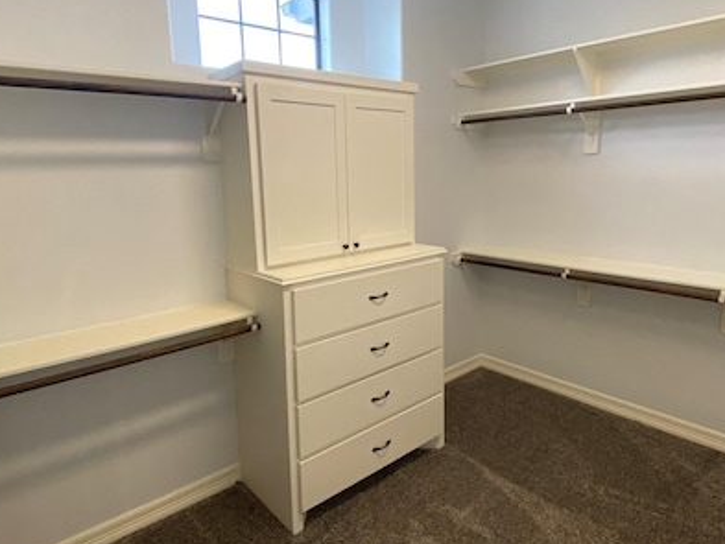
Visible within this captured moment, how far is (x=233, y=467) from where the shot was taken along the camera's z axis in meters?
2.31

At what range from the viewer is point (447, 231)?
3085 millimetres

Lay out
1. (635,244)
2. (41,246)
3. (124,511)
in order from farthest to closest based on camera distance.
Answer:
1. (635,244)
2. (124,511)
3. (41,246)

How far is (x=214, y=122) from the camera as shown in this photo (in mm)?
1963

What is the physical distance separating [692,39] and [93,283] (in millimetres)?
2797

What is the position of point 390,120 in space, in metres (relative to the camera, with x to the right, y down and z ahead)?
(0.12, -0.70, 2.24)

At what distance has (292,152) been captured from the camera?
1.93 meters

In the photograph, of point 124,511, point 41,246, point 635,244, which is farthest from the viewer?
point 635,244

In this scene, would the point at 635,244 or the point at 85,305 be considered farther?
the point at 635,244

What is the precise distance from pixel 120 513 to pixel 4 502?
16.5 inches

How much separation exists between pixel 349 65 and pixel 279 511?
89.8 inches

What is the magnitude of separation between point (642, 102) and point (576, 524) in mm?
1832

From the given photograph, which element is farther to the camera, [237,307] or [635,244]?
[635,244]

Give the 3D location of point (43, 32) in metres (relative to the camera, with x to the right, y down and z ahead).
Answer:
(-1.08, -0.82, 1.63)

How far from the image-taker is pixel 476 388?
10.4ft

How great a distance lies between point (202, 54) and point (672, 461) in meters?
2.89

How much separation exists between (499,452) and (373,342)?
3.08 feet

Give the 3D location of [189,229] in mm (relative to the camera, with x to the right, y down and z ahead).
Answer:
(-713, -181, 2034)

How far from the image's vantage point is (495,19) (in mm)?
3022

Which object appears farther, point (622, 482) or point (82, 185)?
point (622, 482)

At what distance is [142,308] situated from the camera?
1.95 metres

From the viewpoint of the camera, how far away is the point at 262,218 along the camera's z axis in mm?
1903

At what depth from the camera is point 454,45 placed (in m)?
2.92
